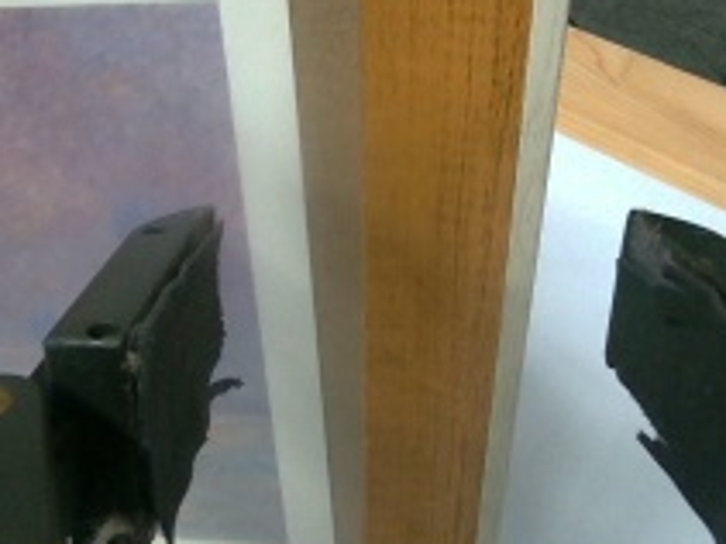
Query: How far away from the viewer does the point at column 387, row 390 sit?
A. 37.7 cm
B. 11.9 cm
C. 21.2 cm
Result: B.
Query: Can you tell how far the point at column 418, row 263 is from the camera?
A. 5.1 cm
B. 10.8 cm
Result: B.
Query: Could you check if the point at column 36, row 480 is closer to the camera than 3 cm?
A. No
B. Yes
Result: A.
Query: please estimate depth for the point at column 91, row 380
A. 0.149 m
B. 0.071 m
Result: B.
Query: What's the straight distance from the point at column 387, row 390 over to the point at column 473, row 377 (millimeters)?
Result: 18 mm
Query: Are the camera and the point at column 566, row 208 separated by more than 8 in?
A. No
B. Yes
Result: B.
